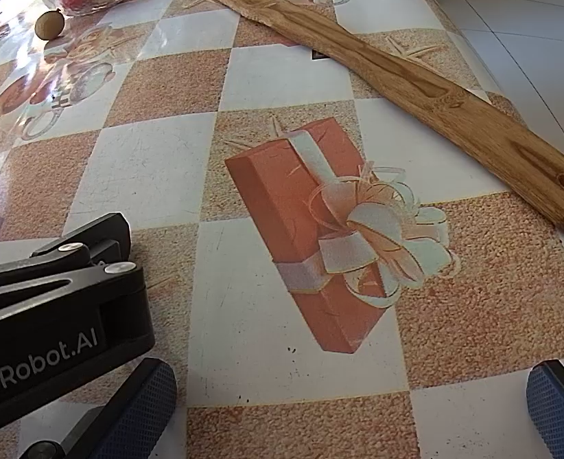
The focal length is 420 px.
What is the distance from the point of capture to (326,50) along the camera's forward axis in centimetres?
20.5

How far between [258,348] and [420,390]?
48mm

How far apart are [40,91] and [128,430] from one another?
24.1 cm

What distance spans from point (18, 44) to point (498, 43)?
56.49 inches

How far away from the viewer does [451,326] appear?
0.115 m

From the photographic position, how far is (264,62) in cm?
21.8

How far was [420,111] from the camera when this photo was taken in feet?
0.528

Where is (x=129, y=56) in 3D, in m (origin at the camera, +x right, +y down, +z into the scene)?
(-0.101, -0.109, 0.244)

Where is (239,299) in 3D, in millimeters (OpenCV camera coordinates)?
(-14, 22, 132)

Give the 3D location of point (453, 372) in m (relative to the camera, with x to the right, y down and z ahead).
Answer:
(0.047, 0.040, 0.106)

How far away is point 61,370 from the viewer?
77mm

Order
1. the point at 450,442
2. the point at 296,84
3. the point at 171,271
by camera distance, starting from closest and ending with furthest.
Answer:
the point at 450,442 < the point at 171,271 < the point at 296,84

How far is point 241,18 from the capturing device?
0.260 metres

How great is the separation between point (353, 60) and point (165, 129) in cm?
9.5

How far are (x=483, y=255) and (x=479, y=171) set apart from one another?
0.038 meters

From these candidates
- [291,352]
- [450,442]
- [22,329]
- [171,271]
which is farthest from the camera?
[171,271]

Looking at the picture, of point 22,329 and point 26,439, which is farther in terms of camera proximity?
point 26,439

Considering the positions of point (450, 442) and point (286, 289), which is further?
point (286, 289)

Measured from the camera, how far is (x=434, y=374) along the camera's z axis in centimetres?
10.7

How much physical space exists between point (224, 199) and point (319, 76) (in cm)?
8.8

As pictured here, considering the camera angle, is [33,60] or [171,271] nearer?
[171,271]

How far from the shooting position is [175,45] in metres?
0.244

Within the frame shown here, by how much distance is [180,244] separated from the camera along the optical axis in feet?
0.485
